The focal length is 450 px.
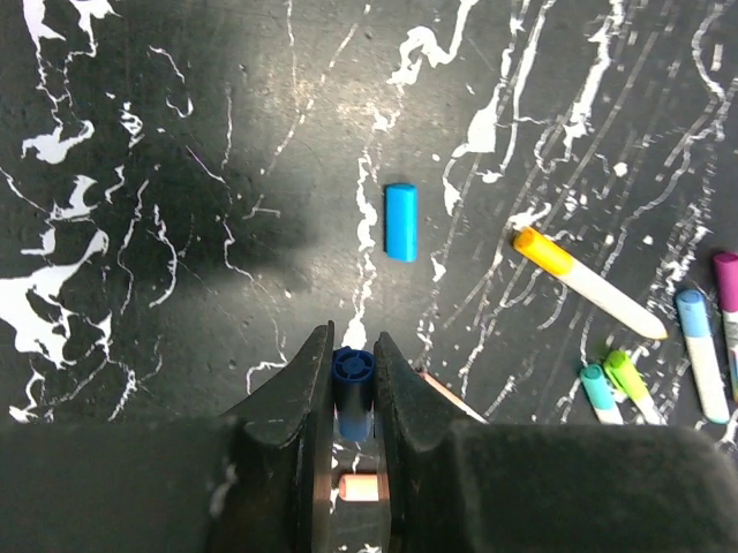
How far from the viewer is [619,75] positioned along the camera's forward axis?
0.196m

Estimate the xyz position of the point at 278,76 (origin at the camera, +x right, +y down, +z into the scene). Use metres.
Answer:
(-0.029, -0.071, 0.158)

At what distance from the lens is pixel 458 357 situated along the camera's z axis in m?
0.232

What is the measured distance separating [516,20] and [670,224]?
0.469 ft

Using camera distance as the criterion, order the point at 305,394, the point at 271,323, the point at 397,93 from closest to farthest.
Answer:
the point at 305,394
the point at 397,93
the point at 271,323

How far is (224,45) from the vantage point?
0.490ft

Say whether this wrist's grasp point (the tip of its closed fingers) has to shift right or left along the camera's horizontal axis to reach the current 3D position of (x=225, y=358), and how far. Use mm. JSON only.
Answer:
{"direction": "left", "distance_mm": 56}

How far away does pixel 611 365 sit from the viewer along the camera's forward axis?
261 mm

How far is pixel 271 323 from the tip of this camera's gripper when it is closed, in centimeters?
5.7

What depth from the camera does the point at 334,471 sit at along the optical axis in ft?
0.778

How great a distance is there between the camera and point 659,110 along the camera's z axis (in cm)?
21.0

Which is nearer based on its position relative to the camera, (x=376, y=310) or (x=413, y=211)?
(x=413, y=211)

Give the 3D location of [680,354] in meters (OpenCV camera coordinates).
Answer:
(0.204, 0.048, 0.285)

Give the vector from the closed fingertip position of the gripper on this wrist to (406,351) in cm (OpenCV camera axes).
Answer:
(2.4, 1.6, 7.1)

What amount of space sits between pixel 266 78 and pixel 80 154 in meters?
0.068

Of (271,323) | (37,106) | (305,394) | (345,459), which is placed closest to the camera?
(305,394)

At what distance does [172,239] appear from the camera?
16.9 cm

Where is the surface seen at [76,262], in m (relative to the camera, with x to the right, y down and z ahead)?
(-0.103, -0.006, 0.162)

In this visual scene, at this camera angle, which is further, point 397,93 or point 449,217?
point 449,217

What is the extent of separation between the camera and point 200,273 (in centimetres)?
17.6

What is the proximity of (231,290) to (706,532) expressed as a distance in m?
0.171

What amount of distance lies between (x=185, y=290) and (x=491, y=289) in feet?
0.459

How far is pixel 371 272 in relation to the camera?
0.650ft

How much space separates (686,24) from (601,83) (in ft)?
0.152

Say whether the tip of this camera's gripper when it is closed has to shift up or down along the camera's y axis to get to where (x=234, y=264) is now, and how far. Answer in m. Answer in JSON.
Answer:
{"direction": "up", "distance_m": 0.025}

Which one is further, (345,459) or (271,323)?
(345,459)

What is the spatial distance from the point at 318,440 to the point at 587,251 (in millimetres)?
196
